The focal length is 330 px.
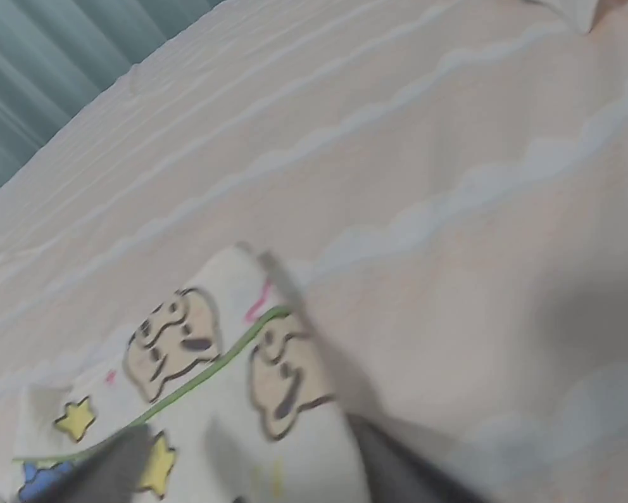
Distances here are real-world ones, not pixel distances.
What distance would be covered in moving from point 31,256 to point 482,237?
40.0 centimetres

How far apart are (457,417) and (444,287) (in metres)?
0.04

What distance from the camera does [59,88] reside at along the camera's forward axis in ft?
3.17

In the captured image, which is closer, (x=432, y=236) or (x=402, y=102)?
(x=432, y=236)

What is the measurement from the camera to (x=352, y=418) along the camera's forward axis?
0.09m

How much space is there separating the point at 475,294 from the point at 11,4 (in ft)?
5.10

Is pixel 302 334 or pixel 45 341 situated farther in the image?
pixel 45 341

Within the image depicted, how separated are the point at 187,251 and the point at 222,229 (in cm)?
2.2

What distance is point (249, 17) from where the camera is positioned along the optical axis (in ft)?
1.40

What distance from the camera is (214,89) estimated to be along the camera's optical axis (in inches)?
11.38

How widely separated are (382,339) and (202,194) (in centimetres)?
13.5

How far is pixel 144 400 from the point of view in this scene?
0.356ft

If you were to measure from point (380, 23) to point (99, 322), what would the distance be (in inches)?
10.96

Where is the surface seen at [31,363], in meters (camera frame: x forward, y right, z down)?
(0.160, -0.186, 0.077)

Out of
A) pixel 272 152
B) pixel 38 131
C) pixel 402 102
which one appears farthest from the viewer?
pixel 38 131

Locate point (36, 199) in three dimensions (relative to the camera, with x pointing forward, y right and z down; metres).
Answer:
(0.430, -0.469, -0.095)

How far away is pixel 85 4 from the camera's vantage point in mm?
807

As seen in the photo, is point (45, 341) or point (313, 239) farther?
point (45, 341)

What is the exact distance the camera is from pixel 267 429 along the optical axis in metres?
0.08

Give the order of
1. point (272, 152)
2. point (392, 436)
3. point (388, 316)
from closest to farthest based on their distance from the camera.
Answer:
point (392, 436)
point (388, 316)
point (272, 152)

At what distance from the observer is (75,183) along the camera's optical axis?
346 mm

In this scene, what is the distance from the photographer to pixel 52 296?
0.20 m

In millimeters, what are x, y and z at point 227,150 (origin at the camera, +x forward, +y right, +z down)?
(200, -53, -65)
